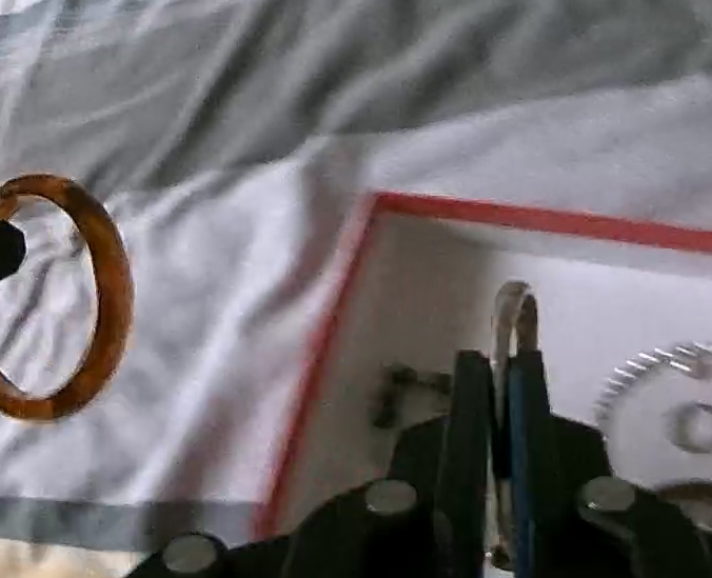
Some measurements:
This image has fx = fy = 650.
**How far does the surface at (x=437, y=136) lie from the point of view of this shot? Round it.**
32cm.

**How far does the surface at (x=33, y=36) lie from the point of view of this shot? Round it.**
51cm.

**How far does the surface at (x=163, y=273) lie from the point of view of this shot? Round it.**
34cm.

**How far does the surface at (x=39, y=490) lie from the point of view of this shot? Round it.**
30cm.

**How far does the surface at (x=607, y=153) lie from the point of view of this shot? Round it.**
28cm.

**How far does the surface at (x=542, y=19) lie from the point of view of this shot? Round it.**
33cm.

